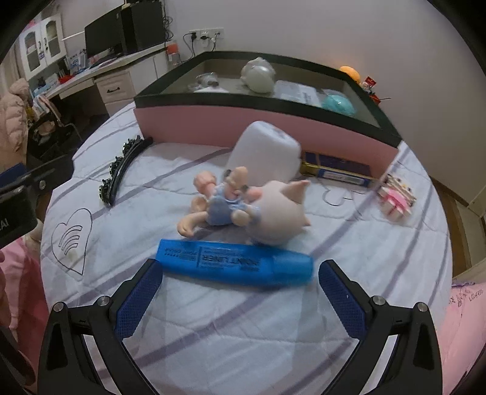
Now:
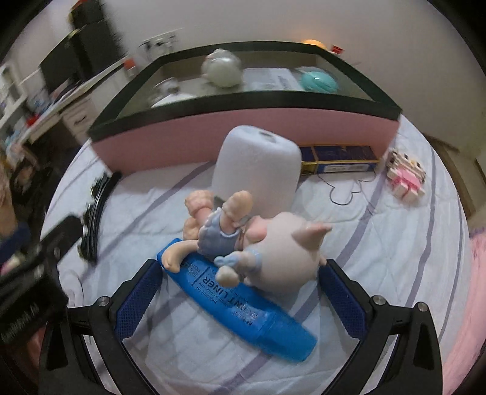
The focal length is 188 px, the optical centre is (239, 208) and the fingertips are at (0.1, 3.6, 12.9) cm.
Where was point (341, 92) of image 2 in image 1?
[354, 116]
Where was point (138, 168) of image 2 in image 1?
[168, 139]
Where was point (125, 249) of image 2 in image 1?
[143, 199]
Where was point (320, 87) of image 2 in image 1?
[337, 109]
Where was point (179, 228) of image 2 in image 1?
[193, 194]
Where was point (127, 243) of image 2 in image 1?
[146, 194]
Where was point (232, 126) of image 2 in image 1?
[253, 120]
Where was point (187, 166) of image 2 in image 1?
[211, 147]
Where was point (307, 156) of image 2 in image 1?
[311, 159]
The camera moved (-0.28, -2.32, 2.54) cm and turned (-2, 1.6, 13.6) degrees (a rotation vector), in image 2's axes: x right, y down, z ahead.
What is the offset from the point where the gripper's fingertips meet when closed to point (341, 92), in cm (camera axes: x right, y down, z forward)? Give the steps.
In image 1: (354, 116)
Lens distortion: too large to triangulate
Estimated depth ≈ 18.2 cm
Right of the camera ≈ 13.3 cm
Down from the camera ≈ -15.0 cm
Offset = (right, down, depth) − fingertips = (13.3, -15.0, 18.2) − (0.1, 3.6, 12.9) = (13.2, -18.6, 5.3) cm
Would the fingertips close on that exact spot? no
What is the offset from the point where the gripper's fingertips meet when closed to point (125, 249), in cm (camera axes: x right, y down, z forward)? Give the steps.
In image 1: (143, 199)
Lens distortion: too large to triangulate
Estimated depth ≈ 11.4 cm
Right of the camera ≈ -8.1 cm
Down from the camera ≈ 3.0 cm
Offset = (right, down, depth) − fingertips = (-8.1, 3.0, 11.4) − (0.1, 3.6, 12.9) = (-8.2, -0.6, -1.5) cm
Would the fingertips close on that exact spot? no
